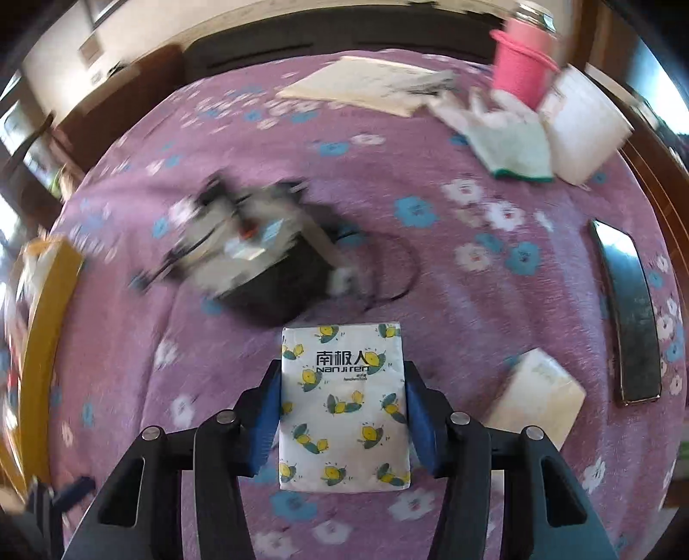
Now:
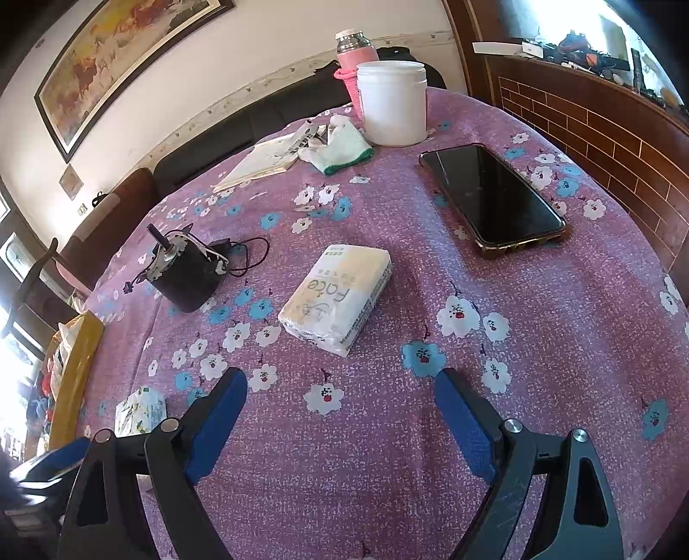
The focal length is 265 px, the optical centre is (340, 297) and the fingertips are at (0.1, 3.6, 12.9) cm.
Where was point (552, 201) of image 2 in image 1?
[661, 358]
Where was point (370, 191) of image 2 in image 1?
[560, 255]
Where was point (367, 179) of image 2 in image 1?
[551, 226]
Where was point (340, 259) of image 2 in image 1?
[553, 392]
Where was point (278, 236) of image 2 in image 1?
[431, 255]
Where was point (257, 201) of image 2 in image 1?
[374, 154]
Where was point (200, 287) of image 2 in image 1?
[286, 304]
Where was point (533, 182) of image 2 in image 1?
[658, 326]
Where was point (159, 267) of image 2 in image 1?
[226, 261]
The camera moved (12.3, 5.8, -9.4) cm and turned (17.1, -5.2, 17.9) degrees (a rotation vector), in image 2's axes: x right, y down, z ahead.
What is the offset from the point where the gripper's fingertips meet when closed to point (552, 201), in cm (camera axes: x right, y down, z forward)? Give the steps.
Same point in image 1: (661, 358)
Lens distortion: too large to triangulate
Depth ≈ 14.6 cm
Right of the camera ≈ 16.5 cm
Down from the camera ≈ -7.4 cm
Offset = (right, down, depth) − fingertips = (16.5, -7.4, 14.6) − (0.1, 3.6, 12.9) = (16.4, -11.0, 1.7) cm
Between the fingers? no
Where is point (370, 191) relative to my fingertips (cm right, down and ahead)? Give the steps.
Same point in image 1: (560, 255)
Lens distortion: too large to triangulate
Depth ≈ 22.4 cm
Right of the camera ≈ 2.7 cm
Down from the camera ≈ -9.5 cm
Offset = (right, down, depth) − fingertips = (2.7, -9.5, 22.4) − (0.1, 3.6, 12.9) = (2.6, -13.1, 9.5) cm
Between the fingers? no
